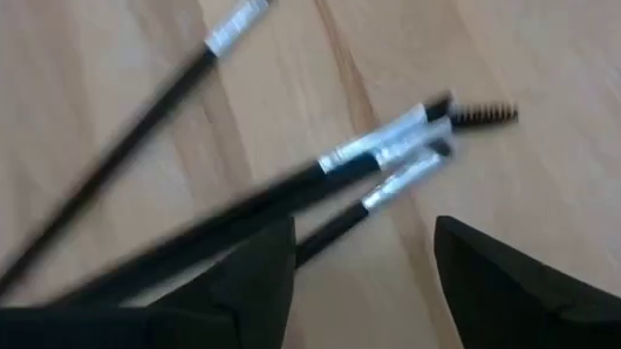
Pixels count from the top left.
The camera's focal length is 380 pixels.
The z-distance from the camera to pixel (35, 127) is one hundred twenty-nine millimetres.
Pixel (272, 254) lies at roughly seventy-nine millimetres from the camera.
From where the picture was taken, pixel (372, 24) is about one hundred thirty-nine millimetres away.
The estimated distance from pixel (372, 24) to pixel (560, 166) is eighty-two millimetres.
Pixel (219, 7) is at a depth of one hundred forty-three millimetres.
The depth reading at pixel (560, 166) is one hundred twenty-two millimetres.
